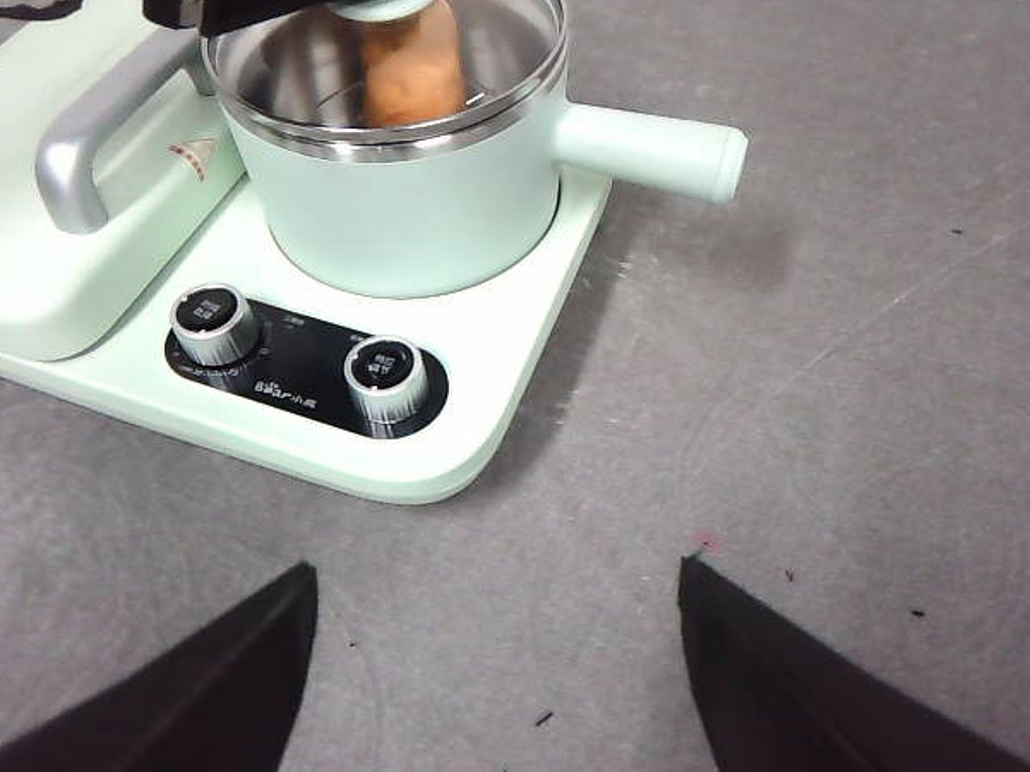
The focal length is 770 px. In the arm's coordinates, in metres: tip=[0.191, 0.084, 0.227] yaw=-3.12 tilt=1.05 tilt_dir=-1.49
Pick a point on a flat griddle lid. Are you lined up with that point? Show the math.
Flat griddle lid: at (2, 217)
Spot straight below the gripper: below the picture
Offset right in the picture ≈ -0.238 m
Offset up in the picture ≈ 0.235 m
Picture right, in the arm's axes = (cos(yaw), sin(yaw)) = (cos(-3.12), sin(-3.12)) = (-1.000, -0.022)
Picture up, in the arm's axes = (-sin(yaw), cos(yaw)) = (0.022, -1.000)
Move = offset right × picture right + offset up × picture up = -0.238 × (-1.000, -0.022) + 0.235 × (0.022, -1.000) = (0.243, -0.230) m
Target = tip + move = (0.191, 0.084) + (0.243, -0.230) = (0.434, -0.146) m
Length of the move = √(0.243² + (-0.230)²) = 0.335 m
Lined up (within 0.02 m)? 0.335 ≥ 0.02, so no
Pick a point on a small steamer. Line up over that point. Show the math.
Small steamer: at (422, 187)
Spot straight below the gripper: below the picture
Offset right in the picture ≈ -0.038 m
Offset up in the picture ≈ 0.212 m
Picture right, in the arm's axes = (cos(yaw), sin(yaw)) = (cos(-3.12), sin(-3.12)) = (-1.000, -0.022)
Picture up, in the arm's axes = (-sin(yaw), cos(yaw)) = (0.022, -1.000)
Move = offset right × picture right + offset up × picture up = -0.038 × (-1.000, -0.022) + 0.212 × (0.022, -1.000) = (0.043, -0.211) m
Target = tip + move = (0.191, 0.084) + (0.043, -0.211) = (0.234, -0.127) m
Length of the move = √(0.043² + (-0.211)²) = 0.215 m
Lined up before moving (within 0.02 m)? 0.215 ≥ 0.02, so no
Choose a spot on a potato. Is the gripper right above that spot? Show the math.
Potato: at (410, 69)
Spot straight below the gripper: below the picture
Offset right in the picture ≈ -0.043 m
Offset up in the picture ≈ 0.267 m
Picture right, in the arm's axes = (cos(yaw), sin(yaw)) = (cos(-3.12), sin(-3.12)) = (-1.000, -0.022)
Picture up, in the arm's axes = (-sin(yaw), cos(yaw)) = (0.022, -1.000)
Move = offset right × picture right + offset up × picture up = -0.043 × (-1.000, -0.022) + 0.267 × (0.022, -1.000) = (0.049, -0.266) m
Target = tip + move = (0.191, 0.084) + (0.049, -0.266) = (0.240, -0.182) m
Length of the move = √(0.049² + (-0.266)²) = 0.270 m
Lined up (within 0.02 m)? 0.270 ≥ 0.02, so no
